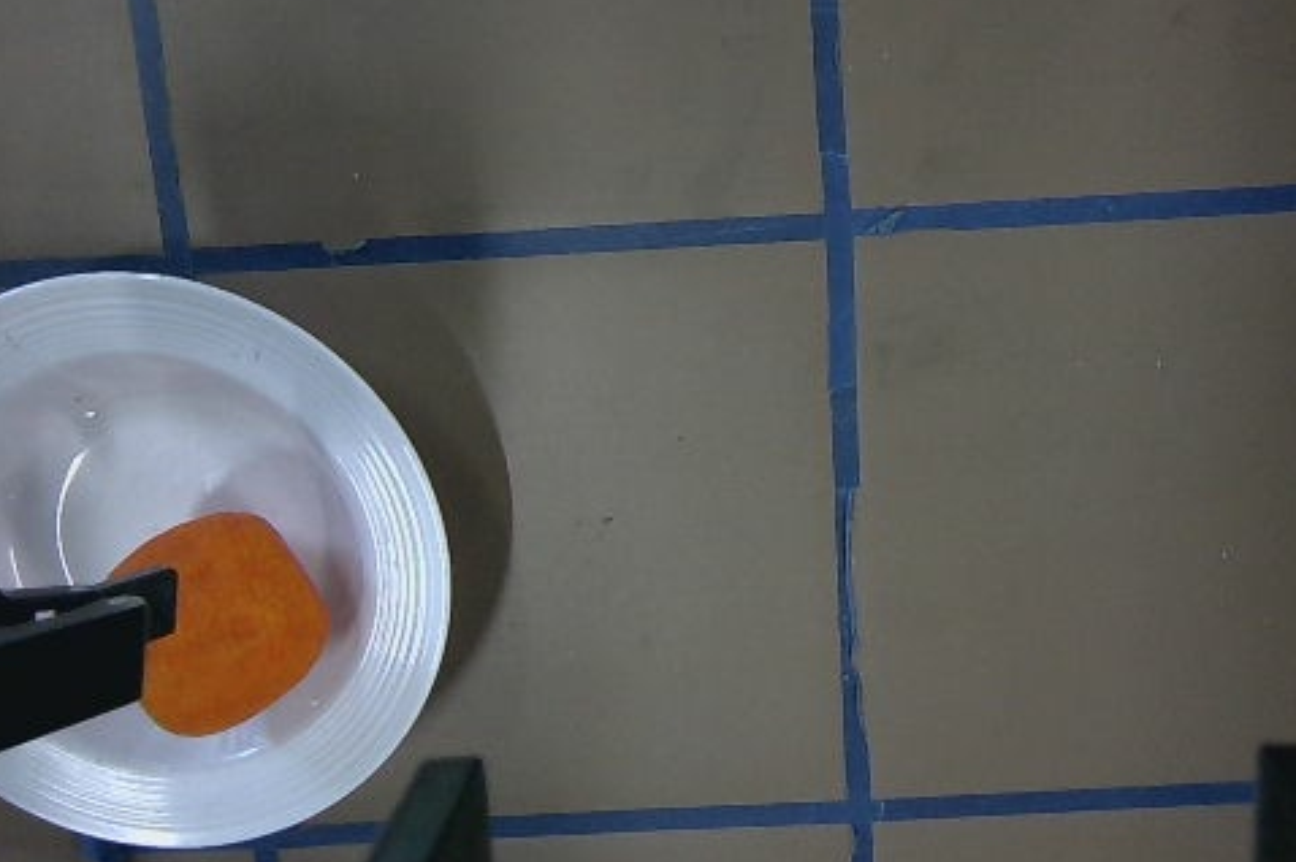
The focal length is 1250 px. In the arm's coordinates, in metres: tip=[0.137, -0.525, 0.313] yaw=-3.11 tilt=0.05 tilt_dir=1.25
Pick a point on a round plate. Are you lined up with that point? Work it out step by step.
Round plate: at (88, 413)
Going straight down, the gripper lands at: (820, 362)
Error right in the image ≈ -0.271 m
Error up in the image ≈ -0.014 m
Image right, in the arm's axes = (cos(yaw), sin(yaw)) = (cos(-3.11), sin(-3.11)) = (-1.000, -0.032)
Image up, in the arm's axes = (-sin(yaw), cos(yaw)) = (0.032, -1.000)
Move = error right × image right + error up × image up = -0.271 × (-1.000, -0.032) + (-0.014) × (0.032, -1.000) = (0.271, 0.023) m
Target = tip + move = (0.137, -0.525) + (0.271, 0.023) = (0.408, -0.502) m
Distance to move = √(0.271² + 0.023²) = 0.272 m
Lined up (within 0.02 m)? 0.272 ≥ 0.02, so no
